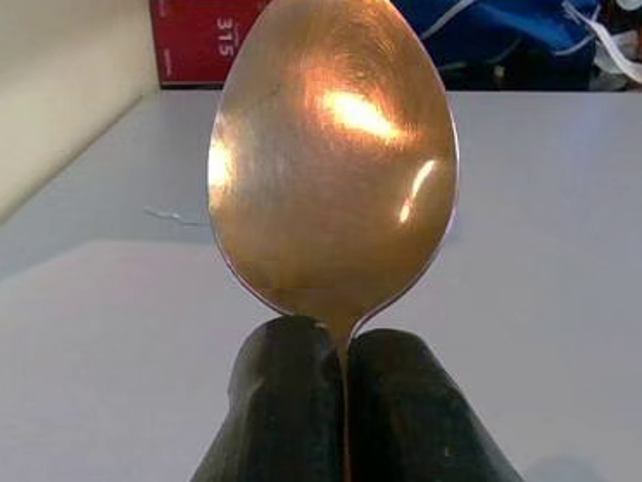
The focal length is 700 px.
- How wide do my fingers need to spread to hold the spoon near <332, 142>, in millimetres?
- Approximately 45 millimetres.
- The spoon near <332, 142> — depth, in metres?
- 0.117 metres or so.
